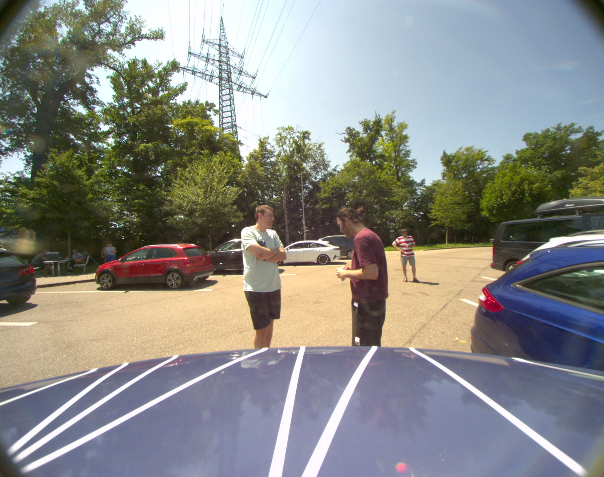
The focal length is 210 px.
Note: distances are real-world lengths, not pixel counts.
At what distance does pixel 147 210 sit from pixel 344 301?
81.5ft

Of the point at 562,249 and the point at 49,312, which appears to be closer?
the point at 562,249

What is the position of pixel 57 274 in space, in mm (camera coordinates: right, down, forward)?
(-12732, 1712, 10999)

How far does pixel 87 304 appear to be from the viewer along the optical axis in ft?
19.9

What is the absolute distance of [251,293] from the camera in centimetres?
225

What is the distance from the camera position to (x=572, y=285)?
4.45 ft

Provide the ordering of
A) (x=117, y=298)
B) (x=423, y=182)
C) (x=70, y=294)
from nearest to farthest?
(x=117, y=298), (x=70, y=294), (x=423, y=182)

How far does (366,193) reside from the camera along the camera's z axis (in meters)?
27.3

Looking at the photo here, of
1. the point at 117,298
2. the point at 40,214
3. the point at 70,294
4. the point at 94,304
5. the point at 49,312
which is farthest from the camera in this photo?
the point at 40,214

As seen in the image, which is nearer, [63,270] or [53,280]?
[53,280]

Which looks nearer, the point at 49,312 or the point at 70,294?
the point at 49,312

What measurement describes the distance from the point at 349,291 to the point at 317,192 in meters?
29.0

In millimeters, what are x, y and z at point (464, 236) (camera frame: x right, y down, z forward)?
(27799, -662, 36596)

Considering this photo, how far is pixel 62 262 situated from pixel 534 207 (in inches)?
1671

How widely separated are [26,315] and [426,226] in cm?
3977

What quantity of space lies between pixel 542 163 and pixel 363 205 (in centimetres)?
4590

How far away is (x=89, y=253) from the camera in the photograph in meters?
18.4

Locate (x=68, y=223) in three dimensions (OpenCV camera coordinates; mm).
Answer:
(-13106, -1001, 11861)

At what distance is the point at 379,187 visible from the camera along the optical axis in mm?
27201

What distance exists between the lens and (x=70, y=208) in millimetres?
11612

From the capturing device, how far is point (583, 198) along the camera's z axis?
565 inches

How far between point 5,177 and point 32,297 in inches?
891

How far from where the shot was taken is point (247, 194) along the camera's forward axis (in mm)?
24686
